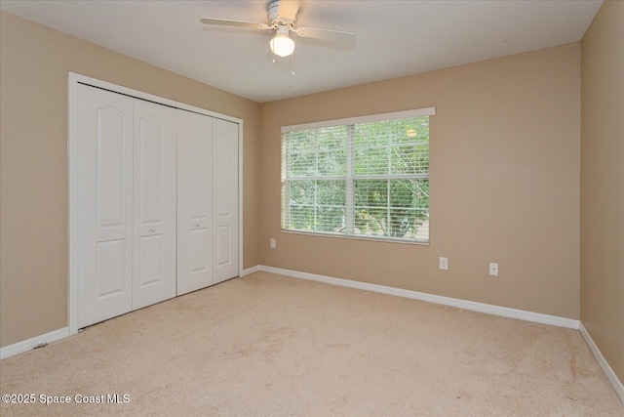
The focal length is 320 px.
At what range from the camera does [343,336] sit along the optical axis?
264 centimetres

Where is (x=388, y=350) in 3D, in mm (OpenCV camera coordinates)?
(574, 1060, 2416)

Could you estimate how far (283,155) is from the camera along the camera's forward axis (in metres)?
4.55

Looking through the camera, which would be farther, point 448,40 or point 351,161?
point 351,161

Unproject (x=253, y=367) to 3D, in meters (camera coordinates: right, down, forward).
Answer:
(-0.40, 1.07, 2.17)

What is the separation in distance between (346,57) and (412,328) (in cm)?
255

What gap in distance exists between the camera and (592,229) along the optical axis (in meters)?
2.42

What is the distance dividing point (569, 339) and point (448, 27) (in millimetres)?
2657

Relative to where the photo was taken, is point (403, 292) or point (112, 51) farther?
point (403, 292)

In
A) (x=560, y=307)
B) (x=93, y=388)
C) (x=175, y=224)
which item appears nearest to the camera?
(x=93, y=388)

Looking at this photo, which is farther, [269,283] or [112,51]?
[269,283]

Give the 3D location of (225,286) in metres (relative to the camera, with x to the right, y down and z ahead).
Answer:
(-1.08, 0.97, 4.02)

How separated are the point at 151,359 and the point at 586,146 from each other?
3690mm

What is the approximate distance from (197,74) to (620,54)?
3535 millimetres

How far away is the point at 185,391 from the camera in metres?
1.92

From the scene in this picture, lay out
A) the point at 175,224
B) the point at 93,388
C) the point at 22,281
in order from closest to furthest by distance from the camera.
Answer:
the point at 93,388 < the point at 22,281 < the point at 175,224

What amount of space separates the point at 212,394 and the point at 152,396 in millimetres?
338

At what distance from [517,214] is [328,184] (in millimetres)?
2135

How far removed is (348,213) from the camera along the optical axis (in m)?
4.06

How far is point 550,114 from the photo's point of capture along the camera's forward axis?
9.34ft

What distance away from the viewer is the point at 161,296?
3.44 metres

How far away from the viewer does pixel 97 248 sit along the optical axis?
9.41 ft

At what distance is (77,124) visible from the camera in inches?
106
